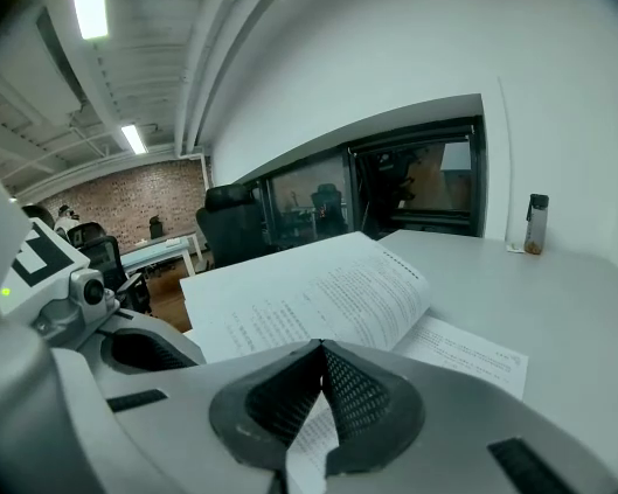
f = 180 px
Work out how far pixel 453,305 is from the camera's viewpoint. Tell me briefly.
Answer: Pixel 453,305 sits 0.25 meters from the camera.
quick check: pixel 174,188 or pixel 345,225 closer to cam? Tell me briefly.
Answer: Looking at pixel 174,188 and pixel 345,225, what sits nearer the lens is pixel 345,225.
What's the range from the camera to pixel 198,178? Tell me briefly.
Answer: In this image, the depth of pixel 198,178 is roughly 3.64 meters.
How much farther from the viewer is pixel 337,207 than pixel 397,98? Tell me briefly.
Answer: The depth of pixel 337,207 exceeds that of pixel 397,98 by 1.04 meters.
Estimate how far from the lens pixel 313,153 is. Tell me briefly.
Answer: The range from the camera to pixel 313,153 is 1.55 meters.
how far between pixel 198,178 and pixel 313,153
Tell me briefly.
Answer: distance from pixel 198,178 to pixel 313,153 is roughly 3.41 meters
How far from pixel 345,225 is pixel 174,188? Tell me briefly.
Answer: Going straight from pixel 174,188 to pixel 345,225 covers 3.87 meters.
